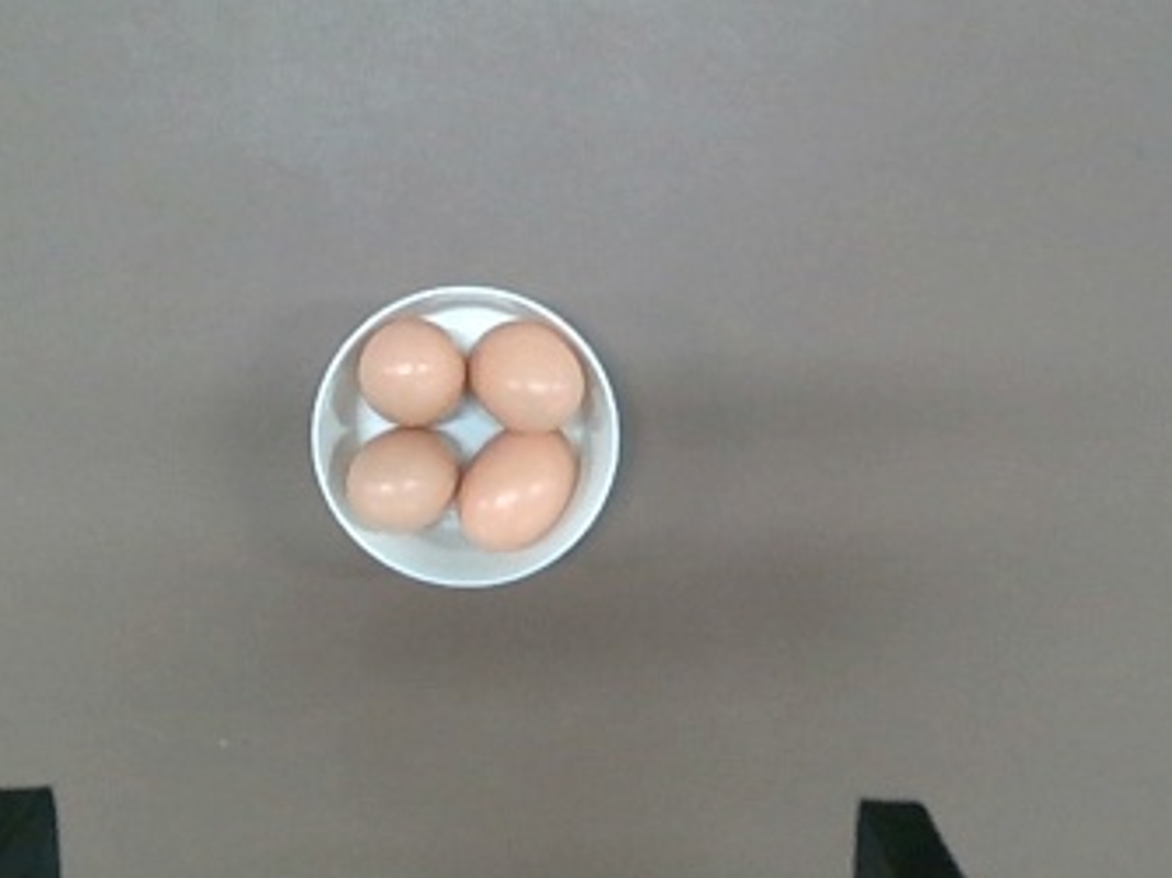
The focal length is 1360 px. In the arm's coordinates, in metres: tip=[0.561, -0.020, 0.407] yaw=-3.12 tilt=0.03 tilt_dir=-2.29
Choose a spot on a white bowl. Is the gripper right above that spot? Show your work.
White bowl: pixel (446, 557)
Going straight down, the gripper lands at: (505, 396)
Offset right in the picture ≈ -0.024 m
Offset up in the picture ≈ -0.065 m
Picture right, in the arm's axes = (cos(yaw), sin(yaw)) = (cos(-3.12), sin(-3.12)) = (-1.000, -0.022)
Picture up, in the arm's axes = (-sin(yaw), cos(yaw)) = (0.022, -1.000)
Move = offset right * picture right + offset up * picture up = -0.024 * (-1.000, -0.022) + (-0.065) * (0.022, -1.000) = (0.023, 0.066) m
Target = tip + move = (0.561, -0.020) + (0.023, 0.066) = (0.584, 0.046) m
Distance to move = sqrt(0.023^2 + 0.066^2) = 0.070 m
Lined up (within 0.02 m)? 0.070 >= 0.02, so no
